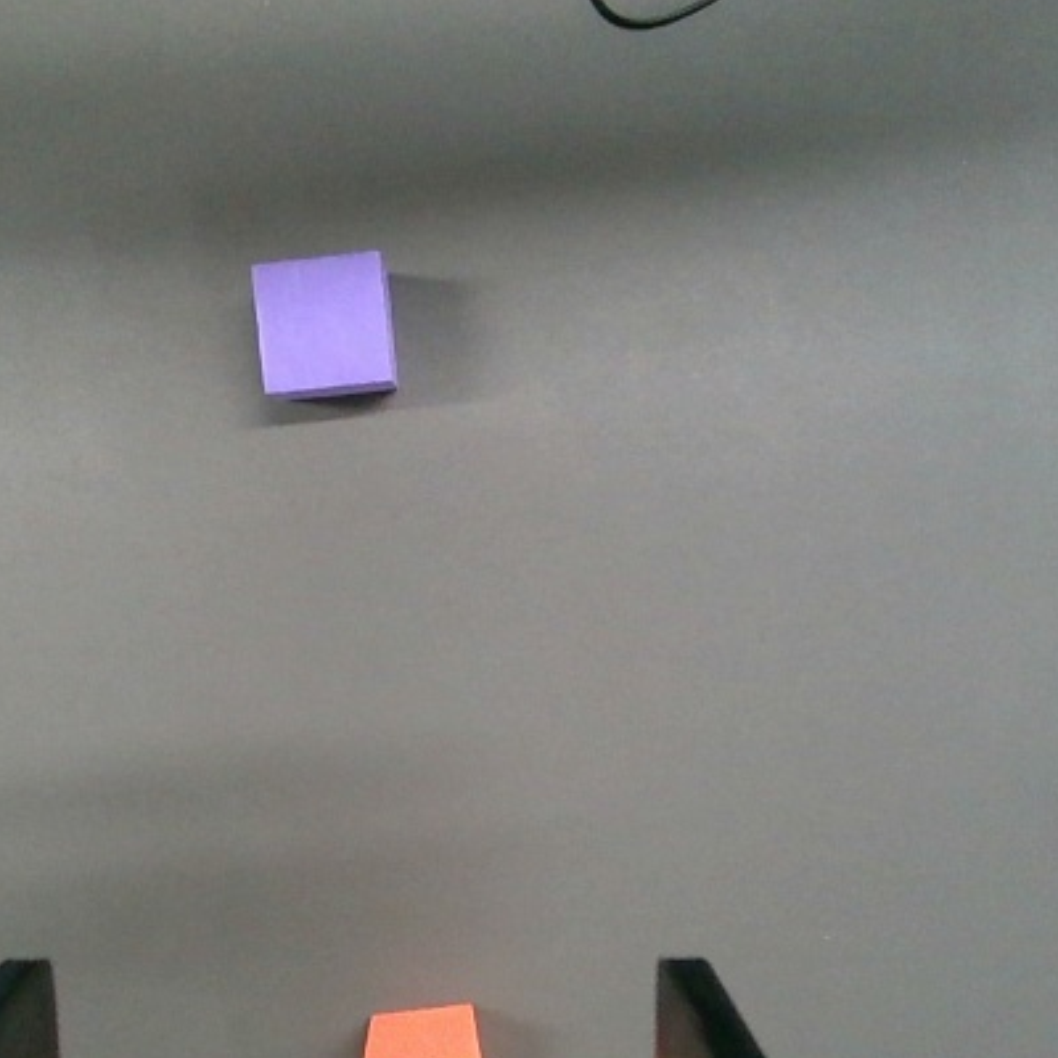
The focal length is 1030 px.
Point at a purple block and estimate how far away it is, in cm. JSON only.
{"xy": [324, 310], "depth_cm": 48.6}
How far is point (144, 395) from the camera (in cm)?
55.2
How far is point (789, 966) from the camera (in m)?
0.583
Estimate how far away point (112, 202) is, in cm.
53.7
